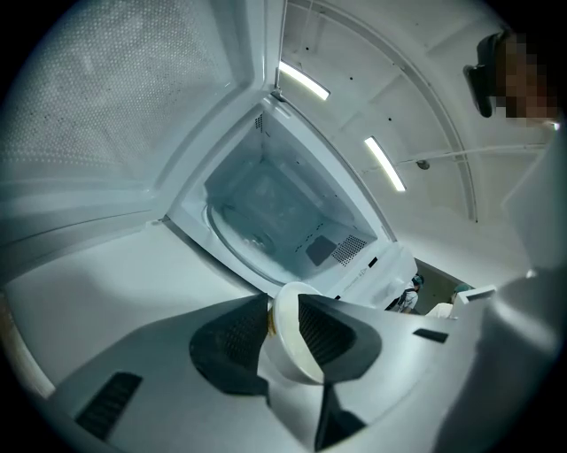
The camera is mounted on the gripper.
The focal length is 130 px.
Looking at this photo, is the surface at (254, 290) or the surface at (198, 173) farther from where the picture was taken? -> the surface at (254, 290)
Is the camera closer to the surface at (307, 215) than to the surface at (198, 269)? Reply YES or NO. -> NO
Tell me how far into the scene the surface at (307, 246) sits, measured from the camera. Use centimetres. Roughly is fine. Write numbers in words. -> forty centimetres
